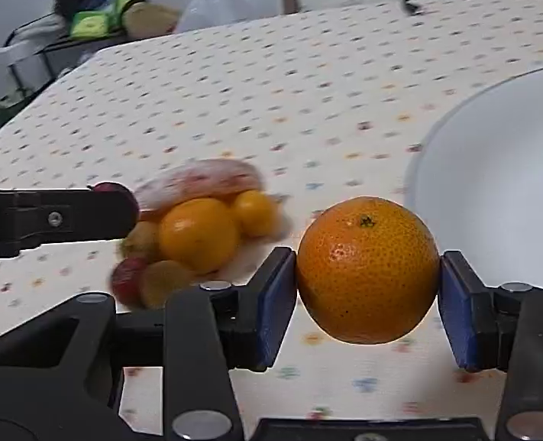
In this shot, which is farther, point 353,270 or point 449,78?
point 449,78

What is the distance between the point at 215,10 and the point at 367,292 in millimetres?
1667

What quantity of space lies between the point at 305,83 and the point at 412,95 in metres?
0.094

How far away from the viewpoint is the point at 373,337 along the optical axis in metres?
0.129

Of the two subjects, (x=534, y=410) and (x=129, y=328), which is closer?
(x=534, y=410)

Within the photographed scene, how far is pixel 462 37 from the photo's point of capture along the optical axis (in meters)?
0.428

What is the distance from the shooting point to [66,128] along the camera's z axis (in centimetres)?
49.8

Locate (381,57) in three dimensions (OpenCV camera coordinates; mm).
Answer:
(86, -129, 435)

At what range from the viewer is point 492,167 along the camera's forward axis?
26.1 centimetres

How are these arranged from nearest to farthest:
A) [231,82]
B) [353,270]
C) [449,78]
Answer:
[353,270]
[449,78]
[231,82]

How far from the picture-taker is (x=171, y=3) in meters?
1.929

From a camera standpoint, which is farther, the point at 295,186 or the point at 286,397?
the point at 295,186

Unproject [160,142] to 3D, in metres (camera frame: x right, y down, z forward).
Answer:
(-0.084, -0.056, 0.422)

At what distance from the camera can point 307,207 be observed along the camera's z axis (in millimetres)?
309

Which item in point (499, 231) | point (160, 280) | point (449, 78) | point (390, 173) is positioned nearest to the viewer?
point (499, 231)

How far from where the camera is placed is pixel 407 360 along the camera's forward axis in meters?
0.215

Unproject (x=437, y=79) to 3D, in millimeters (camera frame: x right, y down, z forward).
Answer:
(115, -97, 378)

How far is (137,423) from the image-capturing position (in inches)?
8.87

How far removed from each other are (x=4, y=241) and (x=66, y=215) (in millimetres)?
28

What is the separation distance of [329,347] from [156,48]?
1.567ft

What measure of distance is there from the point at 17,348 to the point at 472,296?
8.1cm

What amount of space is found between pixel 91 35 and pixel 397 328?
1957 mm

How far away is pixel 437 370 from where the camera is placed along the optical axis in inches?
8.14
